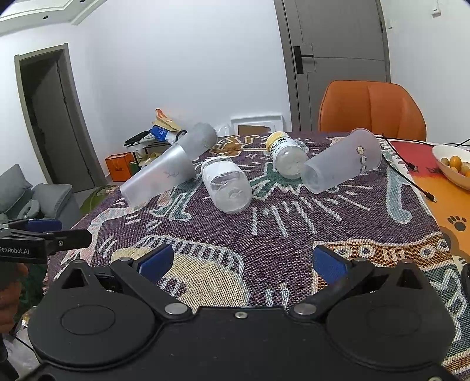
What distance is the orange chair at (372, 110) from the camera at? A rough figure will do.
74 cm.

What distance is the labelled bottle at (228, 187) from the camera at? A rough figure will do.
32 cm.

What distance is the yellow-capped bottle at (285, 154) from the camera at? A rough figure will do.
38 cm.

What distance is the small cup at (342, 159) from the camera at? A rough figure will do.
33 cm.

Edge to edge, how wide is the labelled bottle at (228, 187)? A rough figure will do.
6 cm.

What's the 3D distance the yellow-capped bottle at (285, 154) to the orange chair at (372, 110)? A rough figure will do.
64 cm.

